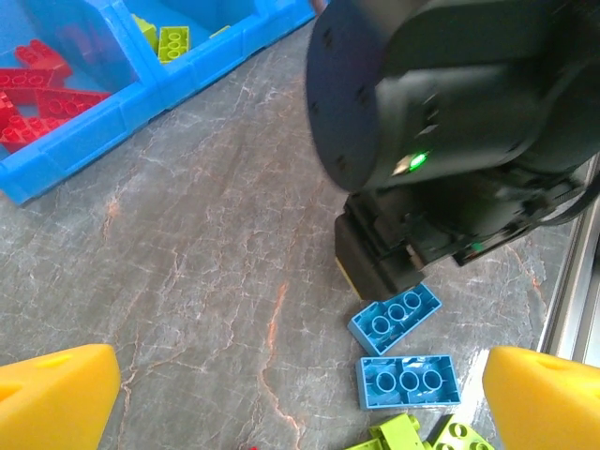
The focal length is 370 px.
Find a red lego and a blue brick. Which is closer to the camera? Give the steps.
Red lego: pixel (36, 55), depth ≈ 39.3 cm
Blue brick: pixel (400, 382), depth ≈ 24.4 cm
Compare the depths: 24.4 < 39.3
Closer: blue brick
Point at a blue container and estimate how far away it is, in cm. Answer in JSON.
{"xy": [111, 58], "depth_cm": 33.5}
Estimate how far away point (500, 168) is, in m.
0.154
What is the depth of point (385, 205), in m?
0.198
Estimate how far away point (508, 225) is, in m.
0.200
